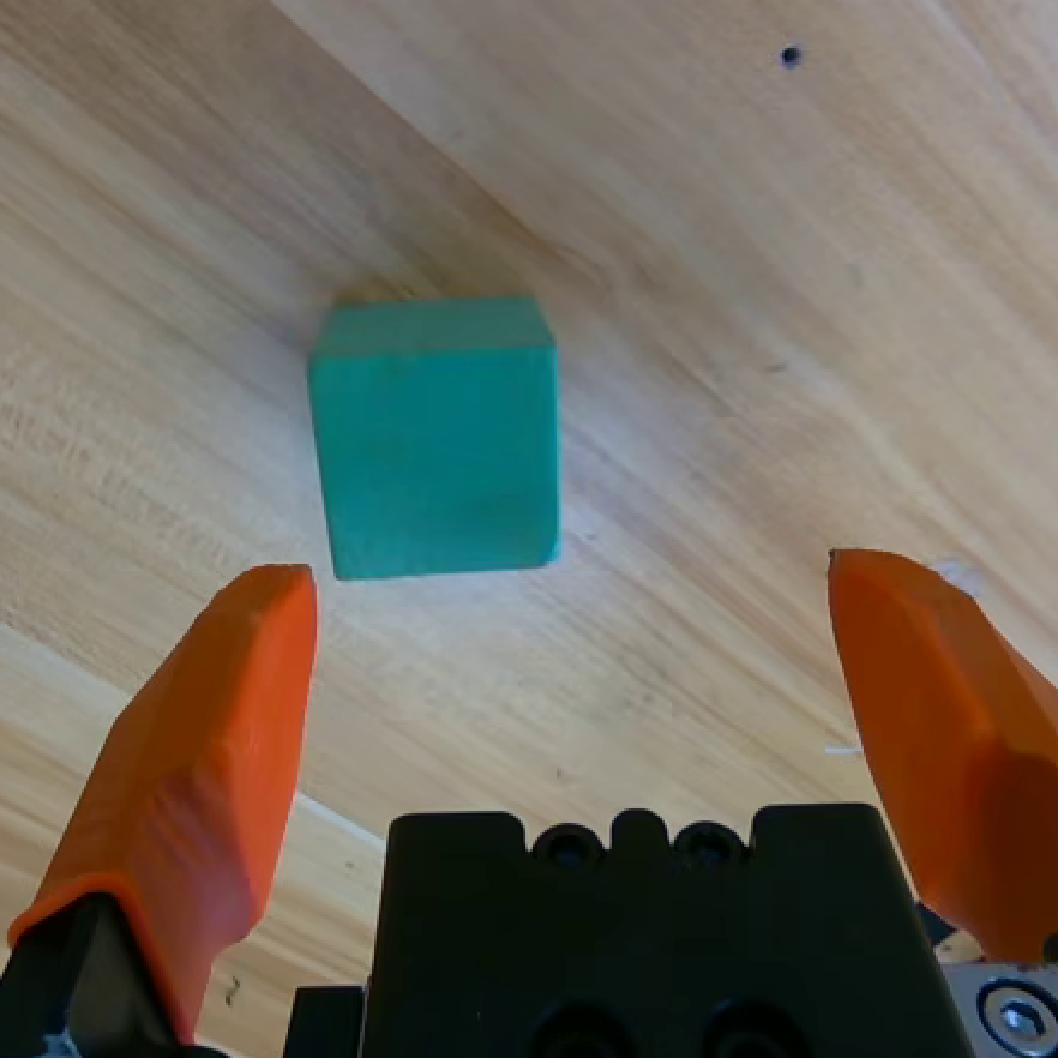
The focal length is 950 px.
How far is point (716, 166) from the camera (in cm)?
17.9
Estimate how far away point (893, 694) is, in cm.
12.1
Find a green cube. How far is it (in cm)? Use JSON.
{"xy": [430, 394], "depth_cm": 15.4}
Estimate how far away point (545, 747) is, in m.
0.236
